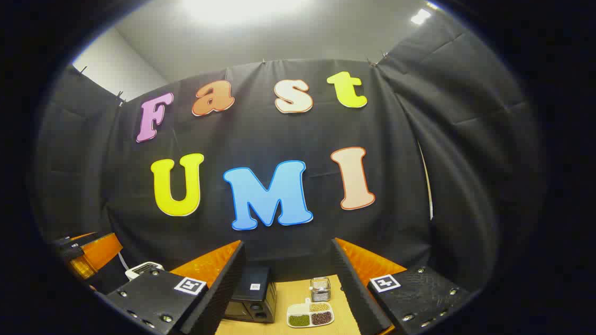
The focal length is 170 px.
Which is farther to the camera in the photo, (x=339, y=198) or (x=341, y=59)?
(x=341, y=59)

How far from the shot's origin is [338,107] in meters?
0.78

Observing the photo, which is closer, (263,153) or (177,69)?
(263,153)

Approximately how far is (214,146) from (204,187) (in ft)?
0.68

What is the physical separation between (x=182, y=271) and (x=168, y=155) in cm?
78.9

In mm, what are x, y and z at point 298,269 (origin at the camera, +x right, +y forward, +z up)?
(12, 628, -511)

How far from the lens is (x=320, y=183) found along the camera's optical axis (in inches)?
27.39

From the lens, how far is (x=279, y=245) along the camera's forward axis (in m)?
0.64

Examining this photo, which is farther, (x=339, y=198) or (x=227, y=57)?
(x=227, y=57)

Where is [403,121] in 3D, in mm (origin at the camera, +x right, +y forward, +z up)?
(582, 765, 284)

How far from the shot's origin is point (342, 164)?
71.8 cm

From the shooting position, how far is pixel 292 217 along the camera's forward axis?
0.66m

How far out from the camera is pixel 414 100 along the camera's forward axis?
0.69m

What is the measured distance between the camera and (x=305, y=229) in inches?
25.96

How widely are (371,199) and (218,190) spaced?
0.67 m

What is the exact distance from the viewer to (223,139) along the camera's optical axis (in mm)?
688

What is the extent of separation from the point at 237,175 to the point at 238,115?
0.32 metres
